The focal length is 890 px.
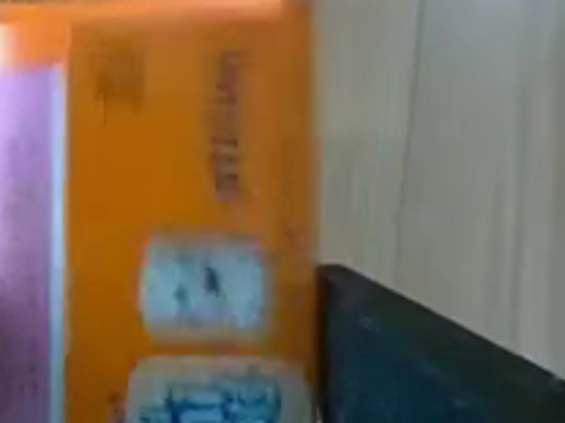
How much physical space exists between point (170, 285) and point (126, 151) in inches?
0.61

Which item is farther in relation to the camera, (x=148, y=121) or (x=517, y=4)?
(x=517, y=4)

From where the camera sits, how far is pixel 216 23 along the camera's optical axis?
0.098 meters

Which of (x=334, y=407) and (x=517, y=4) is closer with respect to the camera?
(x=334, y=407)

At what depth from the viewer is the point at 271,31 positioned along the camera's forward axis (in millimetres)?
99

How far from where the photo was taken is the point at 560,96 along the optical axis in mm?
266

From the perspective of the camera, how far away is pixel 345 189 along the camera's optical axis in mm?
222

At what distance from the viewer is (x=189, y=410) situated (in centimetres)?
9.8

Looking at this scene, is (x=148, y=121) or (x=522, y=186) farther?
(x=522, y=186)

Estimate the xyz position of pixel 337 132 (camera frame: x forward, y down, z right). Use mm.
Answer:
(222, -19, 12)

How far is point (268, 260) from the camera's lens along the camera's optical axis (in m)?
0.099

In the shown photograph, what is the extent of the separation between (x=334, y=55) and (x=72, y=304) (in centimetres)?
14.0

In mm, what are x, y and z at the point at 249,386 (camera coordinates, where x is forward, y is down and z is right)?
(99, 19, -4)

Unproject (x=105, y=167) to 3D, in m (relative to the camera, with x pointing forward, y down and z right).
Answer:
(0.097, -0.005, -0.020)

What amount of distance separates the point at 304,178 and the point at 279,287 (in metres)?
0.012

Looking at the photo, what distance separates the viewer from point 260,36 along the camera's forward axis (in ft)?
0.323

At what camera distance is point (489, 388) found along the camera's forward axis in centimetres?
8.1

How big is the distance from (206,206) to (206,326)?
13mm

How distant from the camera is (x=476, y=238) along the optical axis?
0.873 feet
